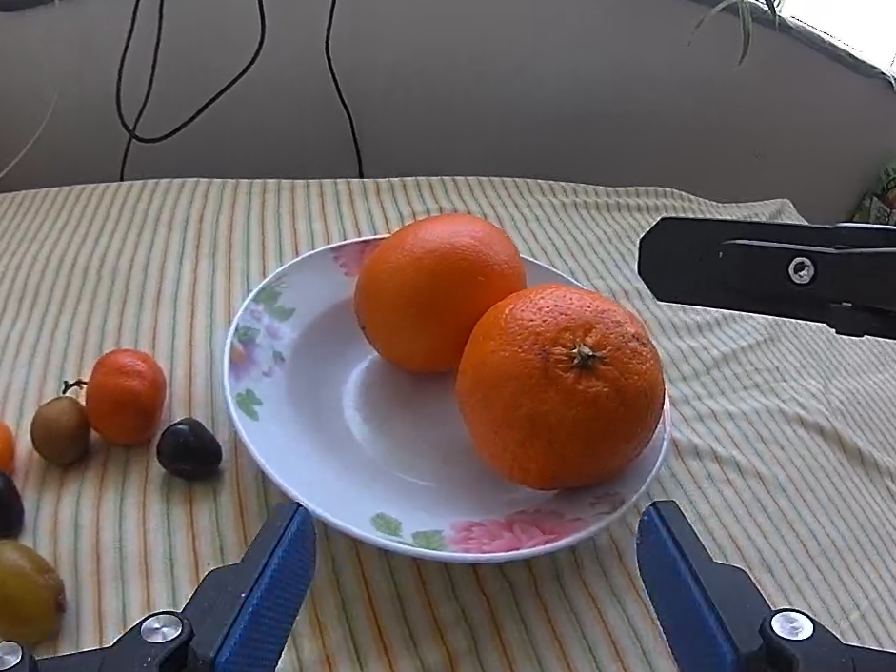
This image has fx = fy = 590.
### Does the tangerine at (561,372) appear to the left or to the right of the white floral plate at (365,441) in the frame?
Right.

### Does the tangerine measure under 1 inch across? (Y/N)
N.

